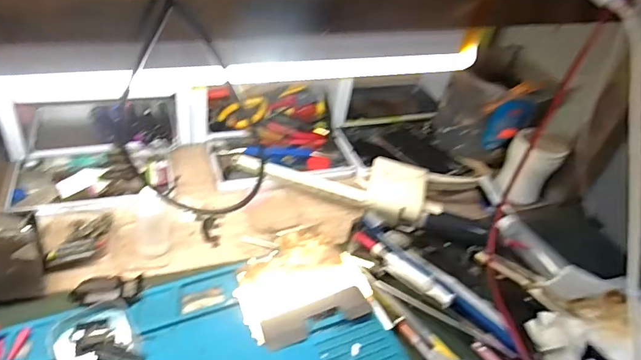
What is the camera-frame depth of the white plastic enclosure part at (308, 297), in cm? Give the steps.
Edge pixels: (243, 323), (363, 275)
Real span across the view ≈ 12.1 cm
Apparent span = √((363 - 243)² + (323 - 275)²) = 129 px
Focal length ≈ 450 px
Depth = focal length · real span / apparent span = 450 · 12.1 / 129 = 42.2 cm
